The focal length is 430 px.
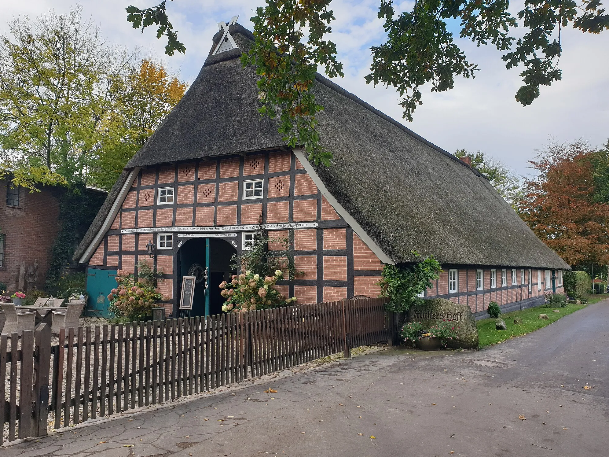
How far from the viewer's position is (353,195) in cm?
1082

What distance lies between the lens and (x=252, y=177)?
12923 mm

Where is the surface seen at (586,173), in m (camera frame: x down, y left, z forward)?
(-4.06, -20.97, 31.85)

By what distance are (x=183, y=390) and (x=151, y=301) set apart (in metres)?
8.35

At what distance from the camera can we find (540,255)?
22402 millimetres

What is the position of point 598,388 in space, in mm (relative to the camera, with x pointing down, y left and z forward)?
(2485, -4565, 6653)

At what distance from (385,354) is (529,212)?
27.2 metres

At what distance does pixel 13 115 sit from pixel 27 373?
20.1m

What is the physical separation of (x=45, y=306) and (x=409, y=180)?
40.9ft

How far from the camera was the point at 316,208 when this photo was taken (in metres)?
11.6

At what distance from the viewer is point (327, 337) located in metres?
8.58

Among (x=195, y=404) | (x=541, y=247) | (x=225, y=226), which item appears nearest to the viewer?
(x=195, y=404)

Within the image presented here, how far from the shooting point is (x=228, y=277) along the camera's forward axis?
1706 centimetres

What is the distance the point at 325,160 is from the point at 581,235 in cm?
3235

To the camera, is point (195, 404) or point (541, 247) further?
point (541, 247)

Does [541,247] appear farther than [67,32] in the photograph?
Yes

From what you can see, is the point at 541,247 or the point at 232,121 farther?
the point at 541,247

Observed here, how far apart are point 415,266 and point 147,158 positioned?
953 centimetres

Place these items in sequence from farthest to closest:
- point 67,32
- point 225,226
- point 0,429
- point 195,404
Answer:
1. point 67,32
2. point 225,226
3. point 195,404
4. point 0,429

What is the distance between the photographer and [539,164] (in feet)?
110

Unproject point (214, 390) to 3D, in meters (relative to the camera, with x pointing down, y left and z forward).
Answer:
(2.46, 1.37, 6.54)

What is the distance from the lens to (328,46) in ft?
20.0

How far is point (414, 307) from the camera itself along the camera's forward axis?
33.7 feet
